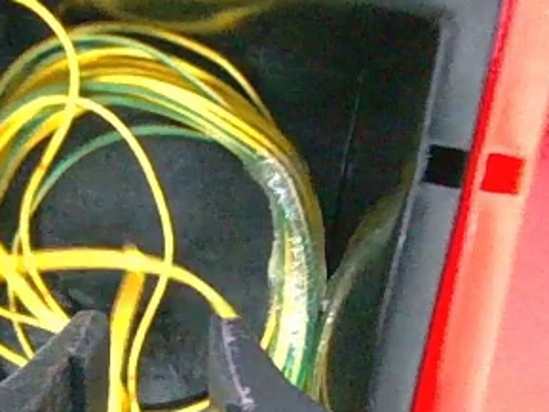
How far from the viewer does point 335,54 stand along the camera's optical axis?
0.203 m

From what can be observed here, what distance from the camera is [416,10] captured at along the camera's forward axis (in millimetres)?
148

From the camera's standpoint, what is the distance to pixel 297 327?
209 millimetres

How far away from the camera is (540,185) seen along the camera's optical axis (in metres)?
0.226

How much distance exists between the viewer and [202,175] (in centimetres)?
22.1

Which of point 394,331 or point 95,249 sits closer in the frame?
point 394,331

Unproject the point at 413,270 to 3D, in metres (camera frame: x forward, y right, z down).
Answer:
(0.149, 0.024, 0.012)

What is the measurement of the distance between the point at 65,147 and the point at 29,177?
0.041 ft

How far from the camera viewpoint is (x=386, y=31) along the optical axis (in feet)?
0.546

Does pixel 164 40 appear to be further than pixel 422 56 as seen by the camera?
Yes

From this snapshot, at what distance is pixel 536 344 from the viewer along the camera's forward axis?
0.748ft

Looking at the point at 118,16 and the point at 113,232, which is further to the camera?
the point at 113,232

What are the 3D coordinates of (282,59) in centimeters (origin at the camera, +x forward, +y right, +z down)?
(21.9, 0.1, -3.8)

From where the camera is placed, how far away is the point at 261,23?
0.180m

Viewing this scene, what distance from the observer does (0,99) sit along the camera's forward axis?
20.1cm

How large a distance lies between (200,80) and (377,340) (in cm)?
8.7

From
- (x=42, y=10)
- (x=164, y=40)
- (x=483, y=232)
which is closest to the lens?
(x=483, y=232)

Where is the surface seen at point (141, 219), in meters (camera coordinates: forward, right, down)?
(0.221, -0.036, 0.004)

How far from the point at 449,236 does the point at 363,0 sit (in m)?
0.044

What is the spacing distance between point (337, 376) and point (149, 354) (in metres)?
0.062

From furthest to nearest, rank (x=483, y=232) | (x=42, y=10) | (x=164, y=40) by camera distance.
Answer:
1. (x=164, y=40)
2. (x=42, y=10)
3. (x=483, y=232)
